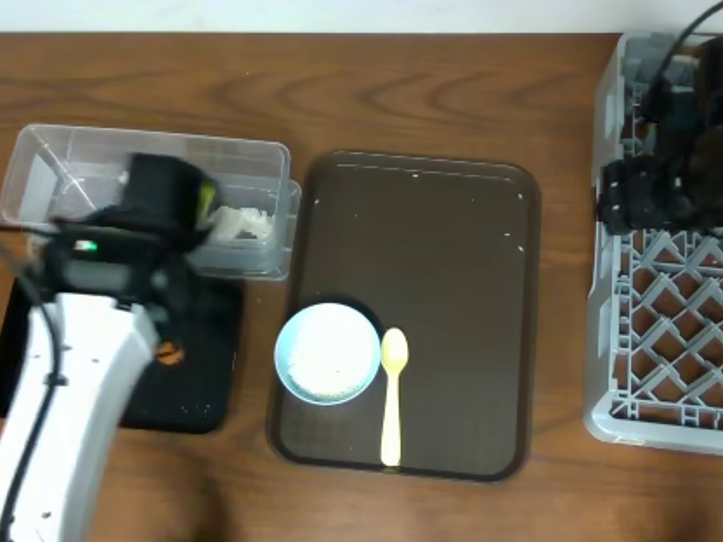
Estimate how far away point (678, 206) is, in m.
0.680
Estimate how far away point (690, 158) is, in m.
0.655
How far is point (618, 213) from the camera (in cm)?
72.8
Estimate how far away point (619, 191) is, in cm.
72.3
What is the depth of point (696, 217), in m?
0.686
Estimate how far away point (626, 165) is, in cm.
70.6
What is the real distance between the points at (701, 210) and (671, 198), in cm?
2.9
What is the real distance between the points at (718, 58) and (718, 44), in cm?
1.1
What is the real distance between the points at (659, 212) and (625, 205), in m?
0.032
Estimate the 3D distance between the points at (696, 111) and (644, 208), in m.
0.099
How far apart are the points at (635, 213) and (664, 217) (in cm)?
2.8
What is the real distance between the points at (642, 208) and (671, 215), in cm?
2.6
